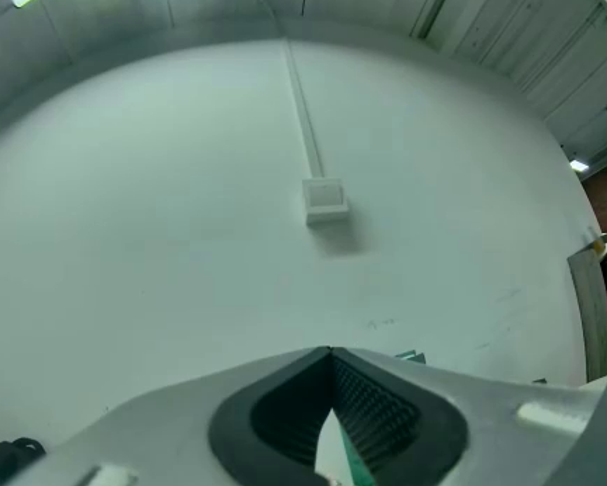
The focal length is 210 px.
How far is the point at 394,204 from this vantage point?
0.46 meters

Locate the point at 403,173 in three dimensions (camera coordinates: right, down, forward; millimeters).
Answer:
(257, -182, 496)

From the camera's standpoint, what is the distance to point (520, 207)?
1.726 ft

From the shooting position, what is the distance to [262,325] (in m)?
0.36

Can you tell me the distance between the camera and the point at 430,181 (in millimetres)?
498

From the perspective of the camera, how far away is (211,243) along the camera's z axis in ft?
1.29

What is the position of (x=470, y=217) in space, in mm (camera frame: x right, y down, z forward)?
(454, -72, 478)

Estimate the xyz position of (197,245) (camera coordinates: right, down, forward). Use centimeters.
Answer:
(-20.4, 0.4, 39.1)

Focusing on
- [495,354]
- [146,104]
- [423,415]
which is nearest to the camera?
[423,415]

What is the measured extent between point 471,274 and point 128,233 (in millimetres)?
780

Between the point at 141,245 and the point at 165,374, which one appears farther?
the point at 141,245

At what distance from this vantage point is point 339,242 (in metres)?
0.42

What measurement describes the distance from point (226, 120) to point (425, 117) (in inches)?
24.98

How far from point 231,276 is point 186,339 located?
0.455ft

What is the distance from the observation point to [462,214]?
1.567ft

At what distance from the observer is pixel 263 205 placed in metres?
0.43

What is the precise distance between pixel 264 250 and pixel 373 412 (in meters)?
0.35

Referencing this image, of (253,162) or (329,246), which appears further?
(253,162)

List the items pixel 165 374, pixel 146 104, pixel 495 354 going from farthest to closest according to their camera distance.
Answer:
pixel 146 104, pixel 495 354, pixel 165 374

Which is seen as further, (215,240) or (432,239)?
(432,239)

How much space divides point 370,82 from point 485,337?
0.87m

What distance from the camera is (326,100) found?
0.56 metres

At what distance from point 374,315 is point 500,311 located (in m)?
0.37
